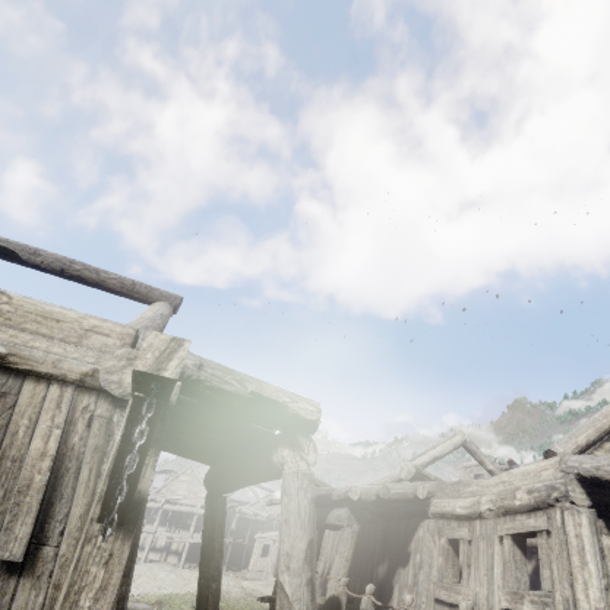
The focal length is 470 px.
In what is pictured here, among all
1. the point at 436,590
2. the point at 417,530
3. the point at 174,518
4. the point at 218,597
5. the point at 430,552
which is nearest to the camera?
the point at 218,597

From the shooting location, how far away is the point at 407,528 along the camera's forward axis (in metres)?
12.1

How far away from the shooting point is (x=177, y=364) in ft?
7.28

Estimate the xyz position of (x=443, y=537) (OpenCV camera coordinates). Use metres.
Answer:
(3.27, 5.43, 10.44)

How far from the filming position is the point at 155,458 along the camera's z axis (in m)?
3.19

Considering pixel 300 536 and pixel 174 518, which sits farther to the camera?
pixel 174 518

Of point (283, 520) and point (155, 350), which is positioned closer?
point (155, 350)

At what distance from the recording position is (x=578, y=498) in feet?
23.8

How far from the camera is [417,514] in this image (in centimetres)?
1173

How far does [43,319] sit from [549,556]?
8243mm

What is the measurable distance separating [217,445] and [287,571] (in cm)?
335

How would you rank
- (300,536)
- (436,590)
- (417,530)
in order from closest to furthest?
(300,536) → (436,590) → (417,530)

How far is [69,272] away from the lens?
10630 mm

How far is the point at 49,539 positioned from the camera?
4.74m

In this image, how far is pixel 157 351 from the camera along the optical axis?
2214mm

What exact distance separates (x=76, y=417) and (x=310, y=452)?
2721 mm

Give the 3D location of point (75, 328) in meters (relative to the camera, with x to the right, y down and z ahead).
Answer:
(-2.52, 0.28, 5.68)

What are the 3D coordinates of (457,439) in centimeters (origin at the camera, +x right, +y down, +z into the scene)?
(612, 540, 1787)

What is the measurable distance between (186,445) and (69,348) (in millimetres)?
3997

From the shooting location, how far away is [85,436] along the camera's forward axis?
5.23 m

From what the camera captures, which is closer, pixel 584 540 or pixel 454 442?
pixel 584 540

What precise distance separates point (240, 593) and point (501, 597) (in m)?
33.4

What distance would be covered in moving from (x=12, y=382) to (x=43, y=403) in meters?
0.37
